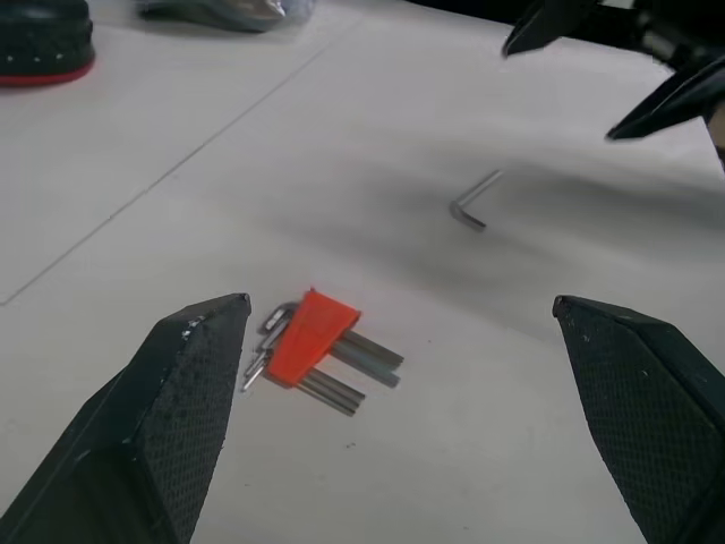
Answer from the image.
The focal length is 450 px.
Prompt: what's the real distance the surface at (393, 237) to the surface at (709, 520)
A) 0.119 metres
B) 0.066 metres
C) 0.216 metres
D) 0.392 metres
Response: C

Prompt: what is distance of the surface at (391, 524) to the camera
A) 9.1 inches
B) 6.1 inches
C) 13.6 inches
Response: B

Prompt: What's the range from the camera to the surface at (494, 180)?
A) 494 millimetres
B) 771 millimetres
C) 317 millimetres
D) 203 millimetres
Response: C

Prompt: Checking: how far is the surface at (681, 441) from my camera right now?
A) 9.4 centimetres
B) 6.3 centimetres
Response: B

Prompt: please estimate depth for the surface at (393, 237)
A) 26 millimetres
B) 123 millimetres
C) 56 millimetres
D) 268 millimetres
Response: D

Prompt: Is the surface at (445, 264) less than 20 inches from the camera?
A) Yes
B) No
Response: A

